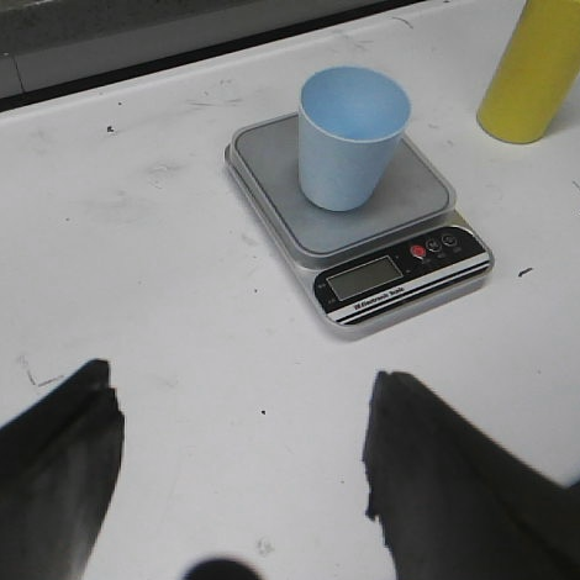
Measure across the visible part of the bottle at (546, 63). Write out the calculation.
Real span ≈ 6.2 cm
Edge pixels: (508, 44), (575, 78)
Apparent span = √((575 - 508)² + (78 - 44)²) = 75 px
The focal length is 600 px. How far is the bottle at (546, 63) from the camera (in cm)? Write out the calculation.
Distance = focal length × real span / apparent span = 600 × 6.2 / 75 = 49.6 cm
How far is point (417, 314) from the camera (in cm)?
45.0
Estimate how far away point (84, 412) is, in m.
0.098
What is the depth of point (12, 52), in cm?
51.8
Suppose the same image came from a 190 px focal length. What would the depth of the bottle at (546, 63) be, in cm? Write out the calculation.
Distance = focal length × real span / apparent span = 190 × 6.2 / 75 = 15.7 cm
